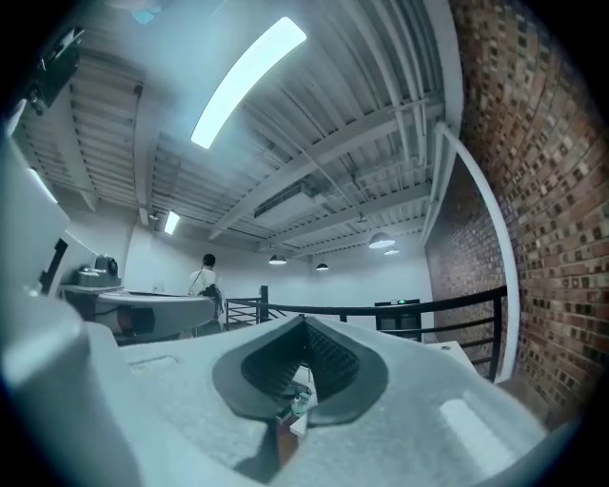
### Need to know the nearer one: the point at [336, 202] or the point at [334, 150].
the point at [334, 150]

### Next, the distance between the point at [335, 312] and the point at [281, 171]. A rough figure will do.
approximately 2.1 meters

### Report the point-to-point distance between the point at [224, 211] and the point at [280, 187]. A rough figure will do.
approximately 1.9 meters

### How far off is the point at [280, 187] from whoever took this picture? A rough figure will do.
approximately 2.1 meters

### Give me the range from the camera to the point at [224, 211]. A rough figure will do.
approximately 3.2 meters

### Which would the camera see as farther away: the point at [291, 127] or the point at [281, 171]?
the point at [281, 171]

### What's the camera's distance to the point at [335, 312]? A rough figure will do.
approximately 1.4 meters

